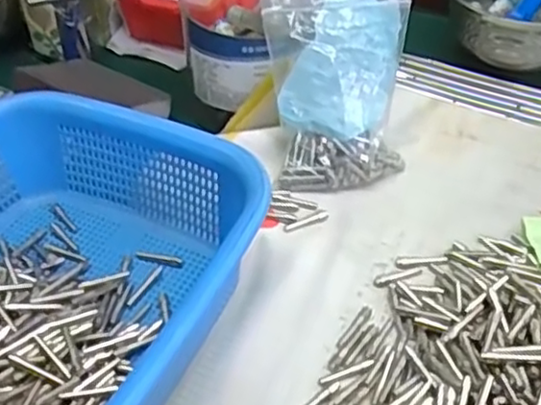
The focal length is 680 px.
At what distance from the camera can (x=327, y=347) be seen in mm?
361

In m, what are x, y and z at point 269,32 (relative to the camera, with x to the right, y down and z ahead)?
(-0.001, -0.106, 0.421)

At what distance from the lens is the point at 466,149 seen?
0.465m

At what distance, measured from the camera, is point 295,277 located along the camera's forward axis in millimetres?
397

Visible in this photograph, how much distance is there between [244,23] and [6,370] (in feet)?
0.957

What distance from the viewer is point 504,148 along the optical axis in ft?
1.511

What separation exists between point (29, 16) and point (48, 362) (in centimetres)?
32.6

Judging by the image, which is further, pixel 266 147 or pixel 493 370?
pixel 266 147

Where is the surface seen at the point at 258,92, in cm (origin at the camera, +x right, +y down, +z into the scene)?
(-0.9, -7.5, 46.5)

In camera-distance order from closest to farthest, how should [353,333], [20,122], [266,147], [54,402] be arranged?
[54,402], [353,333], [20,122], [266,147]

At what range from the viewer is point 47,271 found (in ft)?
1.297

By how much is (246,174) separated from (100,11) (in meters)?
0.302

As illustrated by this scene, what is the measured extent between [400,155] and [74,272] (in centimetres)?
22.7

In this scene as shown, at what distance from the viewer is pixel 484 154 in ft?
1.509

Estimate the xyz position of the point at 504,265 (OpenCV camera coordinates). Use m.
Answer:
(0.127, 0.034, 0.381)

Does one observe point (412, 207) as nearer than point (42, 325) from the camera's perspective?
No

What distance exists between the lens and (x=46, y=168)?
17.17 inches

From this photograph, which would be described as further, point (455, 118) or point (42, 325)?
point (455, 118)

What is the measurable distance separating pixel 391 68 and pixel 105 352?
0.807ft

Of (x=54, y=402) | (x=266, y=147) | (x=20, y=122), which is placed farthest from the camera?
(x=266, y=147)

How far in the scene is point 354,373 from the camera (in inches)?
13.68

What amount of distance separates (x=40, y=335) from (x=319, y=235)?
172mm

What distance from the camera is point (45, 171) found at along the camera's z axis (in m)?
0.438
